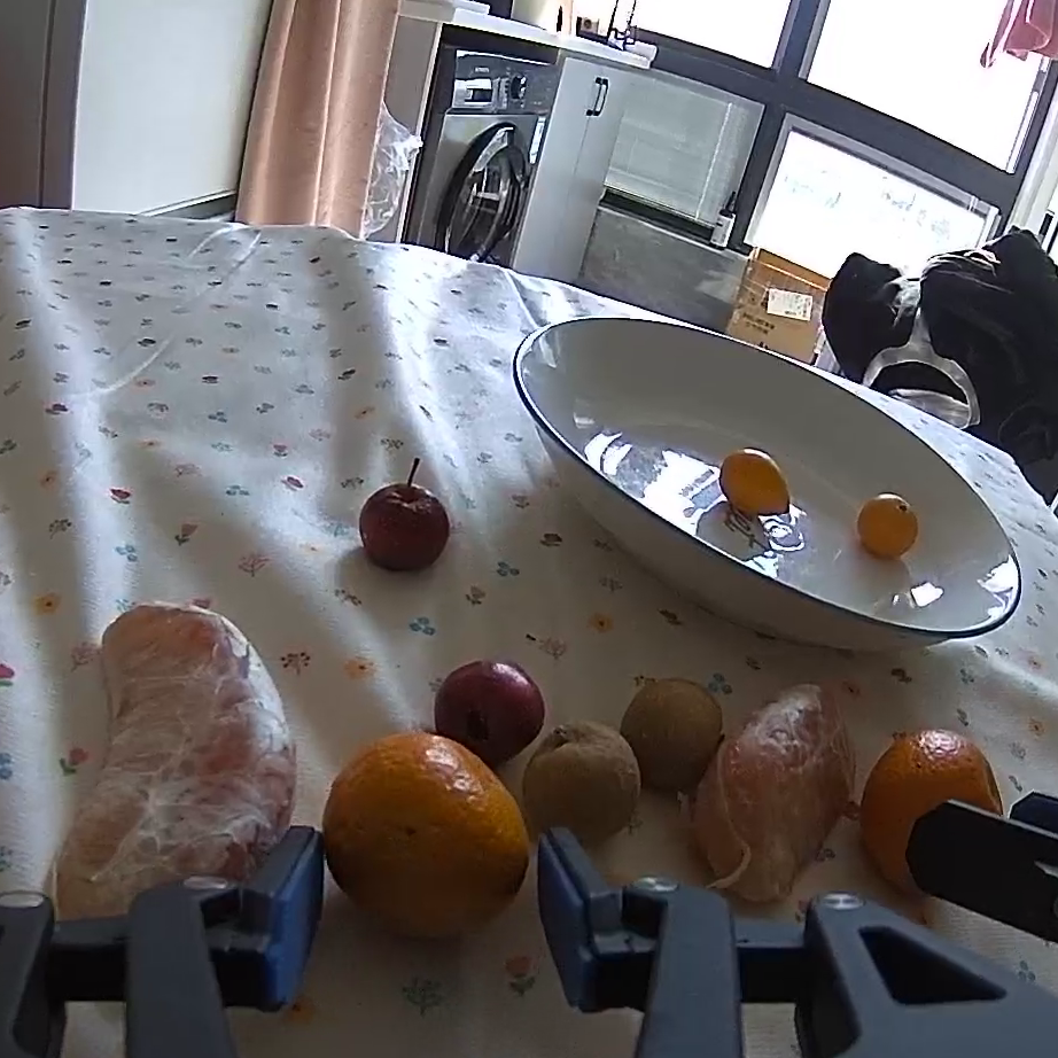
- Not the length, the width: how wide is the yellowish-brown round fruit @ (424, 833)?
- 3.6 cm
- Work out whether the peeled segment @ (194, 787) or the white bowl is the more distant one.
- the white bowl
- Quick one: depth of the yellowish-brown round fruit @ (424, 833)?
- 13.6 cm
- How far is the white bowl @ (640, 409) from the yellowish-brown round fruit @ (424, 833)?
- 25.4 cm
